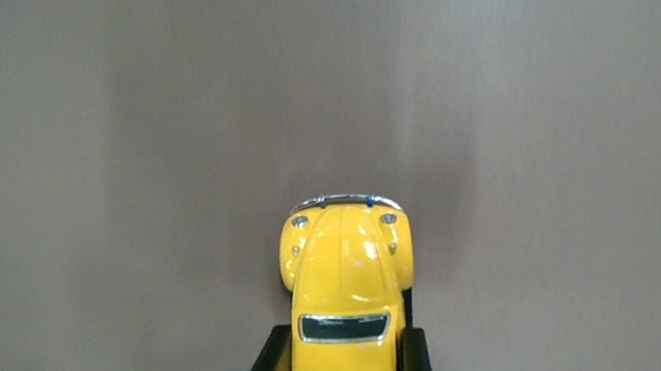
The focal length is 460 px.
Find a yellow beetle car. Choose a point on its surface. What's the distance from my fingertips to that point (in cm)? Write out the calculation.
Where the fingertips would meet: pixel (351, 353), depth ≈ 16.4 cm
Yellow beetle car: pixel (344, 363), depth ≈ 14.2 cm
Ahead = object depth − fingertip depth = 14.2 − 16.4 = -2.2 cm
Right of the fingertips ≈ -0.1 cm
Down from the fingertips ≈ -0.5 cm
Total distance = √(ahead² + right² + down²) = √((-2.2)² + (-0.1)² + (-0.5)²) = 2.3 cm
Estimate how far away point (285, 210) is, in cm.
17.4
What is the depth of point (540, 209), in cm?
17.4
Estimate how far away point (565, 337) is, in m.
0.177
